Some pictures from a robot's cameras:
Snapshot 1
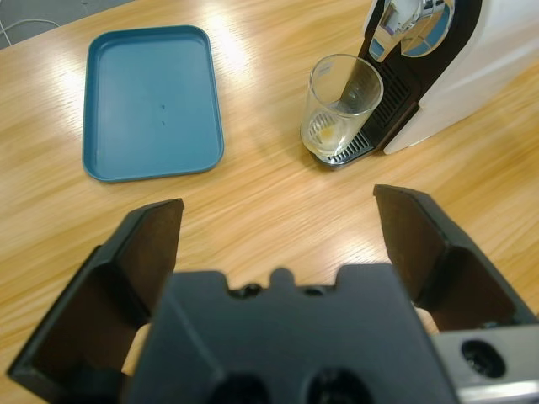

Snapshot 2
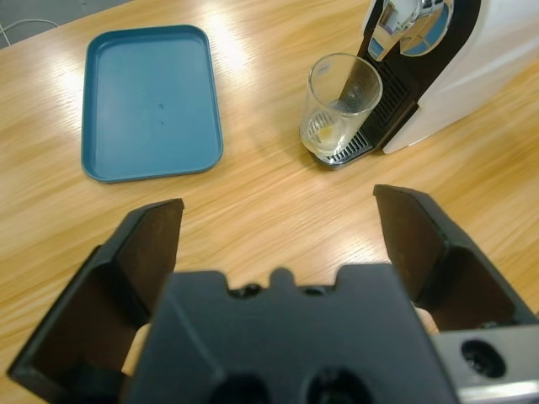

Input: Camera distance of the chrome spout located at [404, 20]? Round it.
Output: 18 cm.
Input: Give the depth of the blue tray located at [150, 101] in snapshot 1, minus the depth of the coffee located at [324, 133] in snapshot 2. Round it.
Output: 7 cm.
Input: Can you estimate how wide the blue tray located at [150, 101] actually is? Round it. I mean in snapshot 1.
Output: 17 cm.
